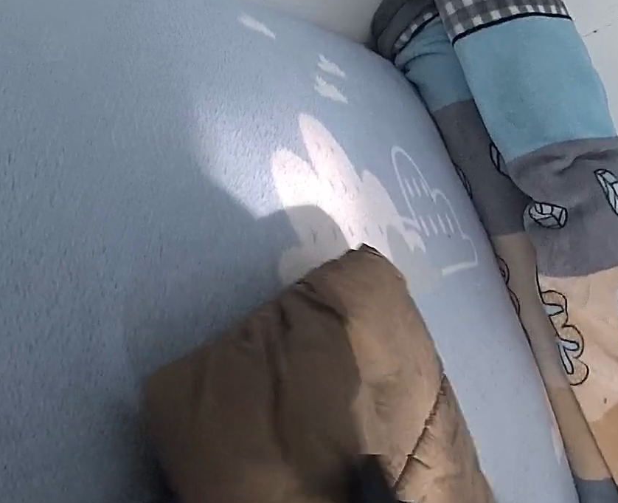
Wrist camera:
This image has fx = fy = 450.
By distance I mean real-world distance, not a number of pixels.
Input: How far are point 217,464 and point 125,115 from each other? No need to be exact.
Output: 0.14 m
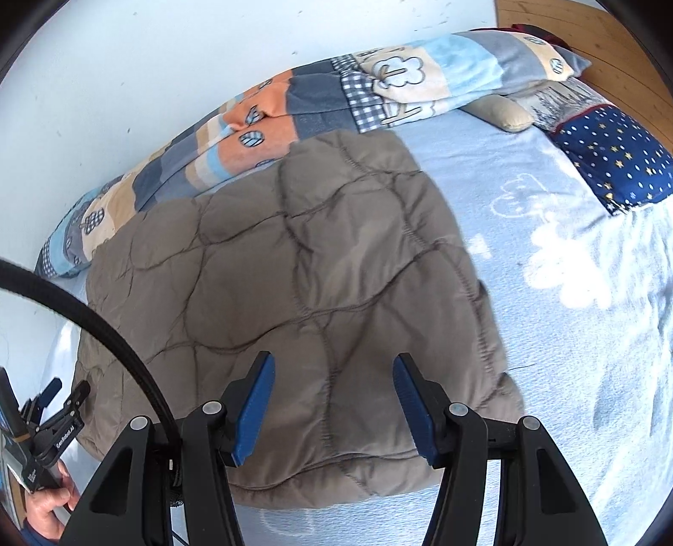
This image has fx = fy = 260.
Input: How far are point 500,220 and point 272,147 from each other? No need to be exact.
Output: 0.45 m
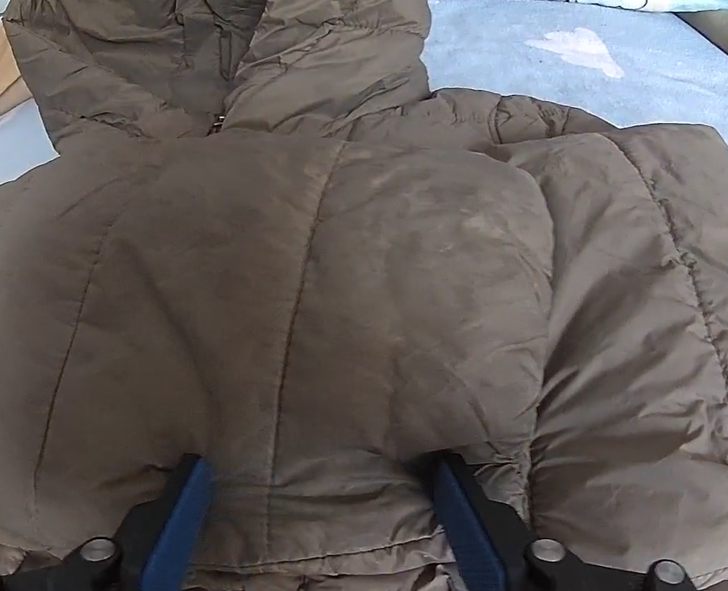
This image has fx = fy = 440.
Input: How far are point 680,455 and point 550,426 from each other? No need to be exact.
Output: 0.04 m
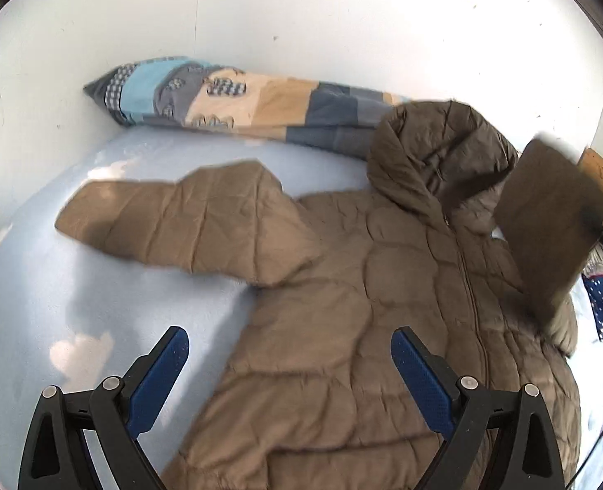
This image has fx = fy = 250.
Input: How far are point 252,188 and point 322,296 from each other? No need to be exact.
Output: 0.16 m
